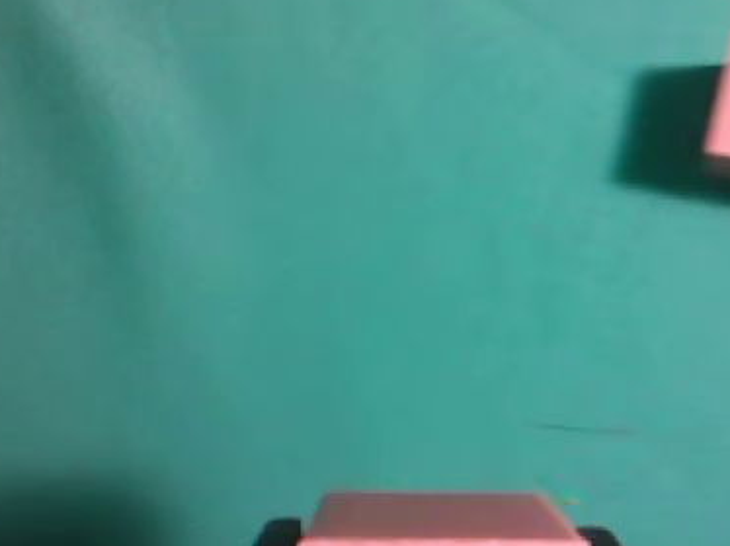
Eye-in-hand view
Prompt: The spot at (695, 184) is how far from the camera, in inches?
Response: Along the camera's viewing axis, the spot at (695, 184) is 9.7 inches out.

Prompt: Is the spot at (57, 164) more distant from the camera than 6 inches?
Response: Yes

Prompt: I'd like to know the distance between the spot at (131, 28) and the spot at (483, 172). (in inches)
Response: The direct distance between the spot at (131, 28) and the spot at (483, 172) works out to 4.7 inches.

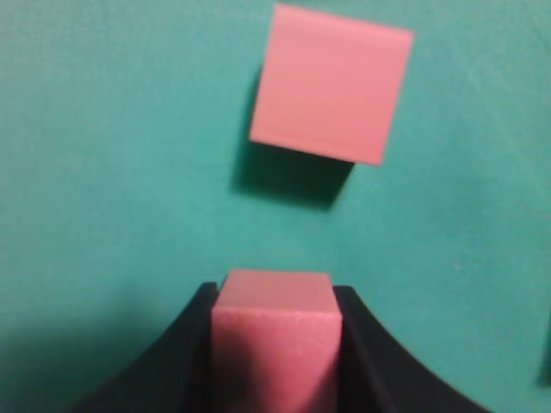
Prompt: The spot at (310, 335) is how far from the camera, in inches?
Response: Along the camera's viewing axis, the spot at (310, 335) is 3.5 inches out.

Prompt: Is the spot at (146, 314) more distant from the camera than 2.6 inches?
Response: Yes

Prompt: I'd like to know the distance between the spot at (126, 257) and the green table at (104, 173). (in inches)
Response: The direct distance between the spot at (126, 257) and the green table at (104, 173) works out to 1.1 inches.

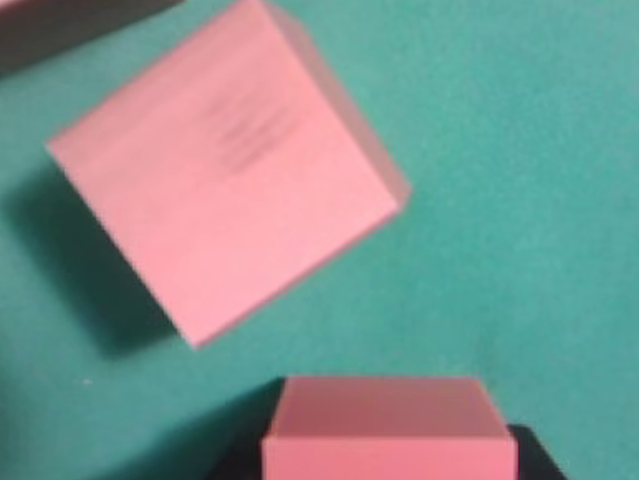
Prompt: The tilted-looking cube at (225, 161) is how far from the camera, in inches?
Response: Along the camera's viewing axis, the tilted-looking cube at (225, 161) is 3.7 inches out.

Prompt: Is the spot at (595, 360) more distant from the camera than 2.3 inches?
Response: Yes

Prompt: I'd like to know the distance between the tilted-looking cube at (225, 161) and the spot at (19, 412). (in inches)
Response: The direct distance between the tilted-looking cube at (225, 161) and the spot at (19, 412) works out to 2.6 inches.

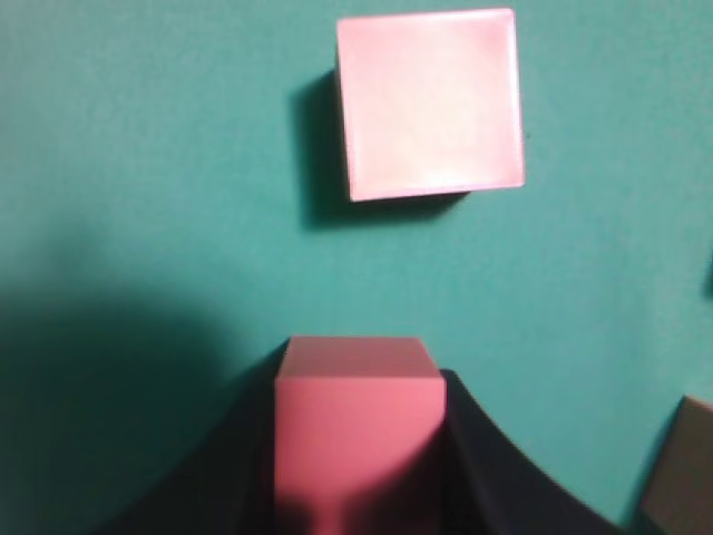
Prompt: The held cube at (360, 430) is how far from the camera, in inches?
Response: Along the camera's viewing axis, the held cube at (360, 430) is 3.8 inches out.

Prompt: Is the spot at (667, 513) more distant from the camera than 2 inches?
Response: Yes

Prompt: I'd like to know the distance between the spot at (575, 216) and the held cube at (360, 430). (in inches)
Response: The direct distance between the spot at (575, 216) and the held cube at (360, 430) works out to 2.8 inches.

